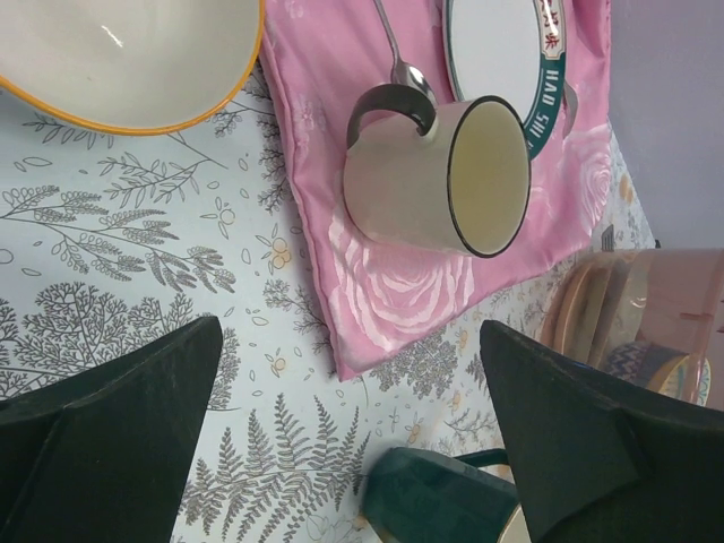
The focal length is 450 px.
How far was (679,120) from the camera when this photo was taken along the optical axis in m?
0.586

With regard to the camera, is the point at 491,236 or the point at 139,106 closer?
the point at 139,106

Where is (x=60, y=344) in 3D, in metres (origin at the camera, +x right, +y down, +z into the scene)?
(-0.125, 0.029, 0.188)

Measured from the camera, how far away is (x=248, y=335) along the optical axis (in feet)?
0.822

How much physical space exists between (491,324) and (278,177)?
0.159m

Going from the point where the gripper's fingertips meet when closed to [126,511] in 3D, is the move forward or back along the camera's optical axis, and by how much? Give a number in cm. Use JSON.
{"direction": "back", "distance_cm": 6.0}

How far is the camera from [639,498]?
0.067 metres

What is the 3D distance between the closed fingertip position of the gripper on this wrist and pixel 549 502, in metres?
0.076

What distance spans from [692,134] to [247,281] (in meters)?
0.659

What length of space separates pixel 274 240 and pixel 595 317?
0.449 metres

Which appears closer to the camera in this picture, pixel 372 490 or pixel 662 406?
pixel 662 406

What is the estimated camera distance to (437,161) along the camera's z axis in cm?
22.1

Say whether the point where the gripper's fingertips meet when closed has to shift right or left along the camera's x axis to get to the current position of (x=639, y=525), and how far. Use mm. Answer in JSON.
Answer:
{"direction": "right", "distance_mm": 47}

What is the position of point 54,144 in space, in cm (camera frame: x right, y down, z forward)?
(-12.1, -5.3, 17.7)

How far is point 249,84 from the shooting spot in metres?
0.233

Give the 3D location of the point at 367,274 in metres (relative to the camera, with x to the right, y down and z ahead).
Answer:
(0.009, -0.001, 0.298)

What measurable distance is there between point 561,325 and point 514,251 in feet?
0.589

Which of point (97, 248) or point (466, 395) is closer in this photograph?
point (97, 248)

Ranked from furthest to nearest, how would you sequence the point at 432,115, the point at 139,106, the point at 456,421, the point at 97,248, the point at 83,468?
the point at 456,421, the point at 432,115, the point at 97,248, the point at 139,106, the point at 83,468

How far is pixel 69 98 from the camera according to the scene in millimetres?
153

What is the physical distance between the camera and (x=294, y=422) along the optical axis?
0.926 ft

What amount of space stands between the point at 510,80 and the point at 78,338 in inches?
15.20

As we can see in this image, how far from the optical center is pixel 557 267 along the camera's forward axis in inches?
21.03

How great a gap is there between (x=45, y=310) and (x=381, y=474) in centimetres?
24.6

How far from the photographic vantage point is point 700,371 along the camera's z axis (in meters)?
0.383

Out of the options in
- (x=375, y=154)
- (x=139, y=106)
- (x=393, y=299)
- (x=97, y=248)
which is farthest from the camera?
(x=393, y=299)

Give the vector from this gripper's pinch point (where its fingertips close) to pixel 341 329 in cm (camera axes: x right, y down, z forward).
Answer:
(-0.6, 1.5, 12.3)
